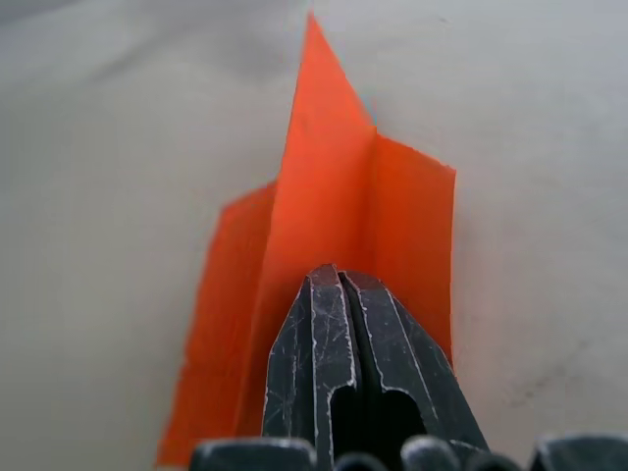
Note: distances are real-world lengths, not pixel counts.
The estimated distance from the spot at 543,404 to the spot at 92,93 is 23.7cm.
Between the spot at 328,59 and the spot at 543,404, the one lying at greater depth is the spot at 328,59.
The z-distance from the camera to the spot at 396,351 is 6.4cm.
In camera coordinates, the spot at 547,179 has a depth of 14.1cm.
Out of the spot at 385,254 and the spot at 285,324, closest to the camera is the spot at 285,324.
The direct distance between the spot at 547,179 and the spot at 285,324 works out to 12.0cm.
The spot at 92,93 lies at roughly 20.1cm from the camera.
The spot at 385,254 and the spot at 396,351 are 5.5cm apart.
